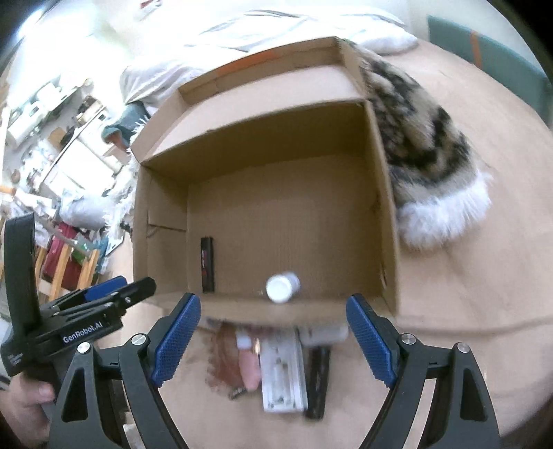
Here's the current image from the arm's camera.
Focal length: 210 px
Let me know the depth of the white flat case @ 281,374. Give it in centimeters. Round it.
19 cm
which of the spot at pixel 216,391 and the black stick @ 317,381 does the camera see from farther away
the spot at pixel 216,391
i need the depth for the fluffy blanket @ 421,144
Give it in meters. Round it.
0.20 m
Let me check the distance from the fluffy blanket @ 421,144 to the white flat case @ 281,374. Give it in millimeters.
316 mm
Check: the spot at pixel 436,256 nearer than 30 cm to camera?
yes
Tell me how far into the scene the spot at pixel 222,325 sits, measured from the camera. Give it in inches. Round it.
10 in
